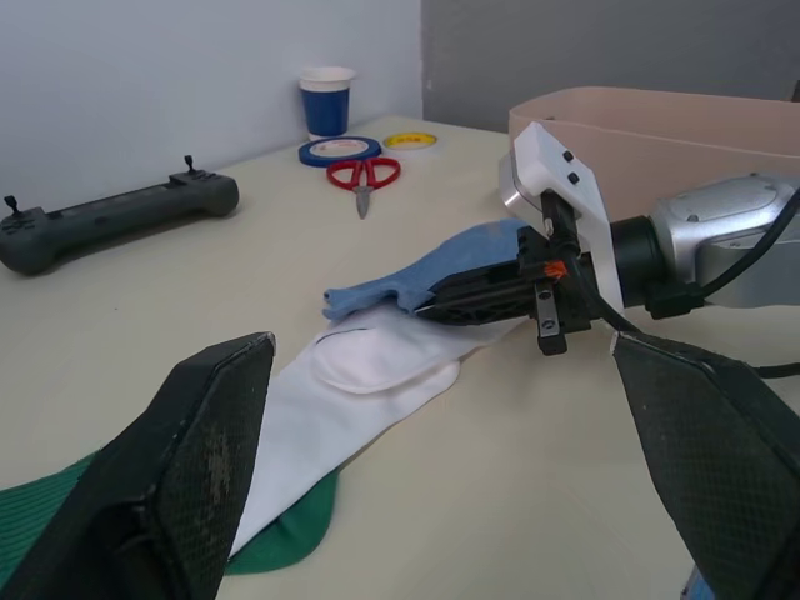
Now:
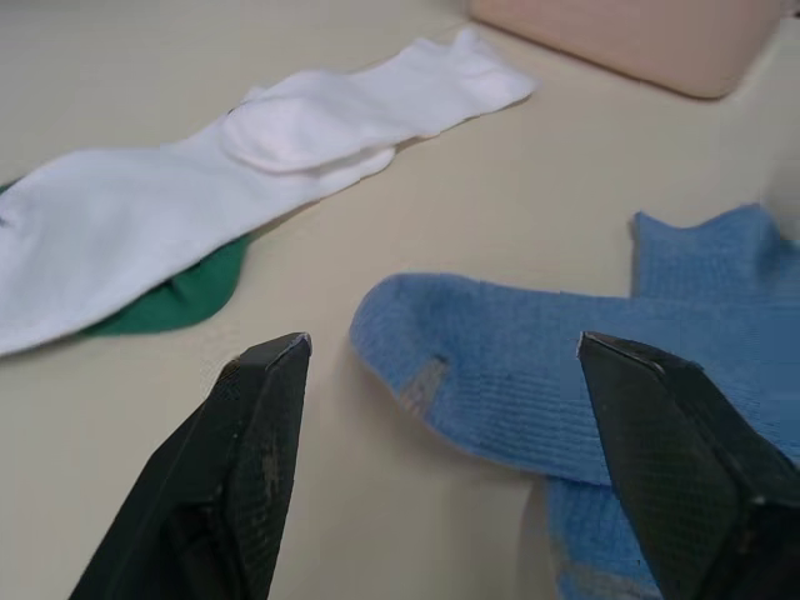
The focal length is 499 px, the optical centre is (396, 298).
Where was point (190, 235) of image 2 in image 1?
[293, 472]
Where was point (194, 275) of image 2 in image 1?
[296, 511]
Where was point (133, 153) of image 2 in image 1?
hidden
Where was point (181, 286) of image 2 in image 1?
[287, 523]
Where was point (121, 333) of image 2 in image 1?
[238, 571]
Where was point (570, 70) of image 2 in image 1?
hidden
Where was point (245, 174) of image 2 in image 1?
[334, 401]
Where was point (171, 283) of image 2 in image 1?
[279, 521]
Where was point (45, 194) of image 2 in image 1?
hidden
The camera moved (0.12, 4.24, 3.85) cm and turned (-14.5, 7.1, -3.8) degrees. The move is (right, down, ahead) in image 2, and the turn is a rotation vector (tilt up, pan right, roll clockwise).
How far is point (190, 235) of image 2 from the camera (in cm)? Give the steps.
In image 1: (293, 472)
Lens distortion: small
With the camera's turn undone = (293, 472) rotated by (14.5, -7.1, 3.8) degrees = (226, 334)
Disparity in y = 334 − 235 = 99 px
Pixels from centre = 334 − 298 = 36 px
Depth = (focal length × move down − pixels from centre × move ahead) ÷ disparity = (499 × 4.24 − 36 × 3.85) ÷ 99 = (2115.76 − 138.6) ÷ 99 = 1977.16 ÷ 99 = 20.0 cm
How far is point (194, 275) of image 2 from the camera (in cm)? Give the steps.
In image 1: (296, 511)
Lens distortion: small
With the camera's turn undone = (296, 511) rotated by (14.5, -7.1, 3.8) degrees = (229, 369)
Disparity in y = 369 − 275 = 94 px
Pixels from centre = 369 − 298 = 71 px
Depth = (focal length × move down − pixels from centre × move ahead) ÷ disparity = (499 × 4.24 − 71 × 3.85) ÷ 94 = (2115.76 − 273.35) ÷ 94 = 1842.41 ÷ 94 = 19.6 cm
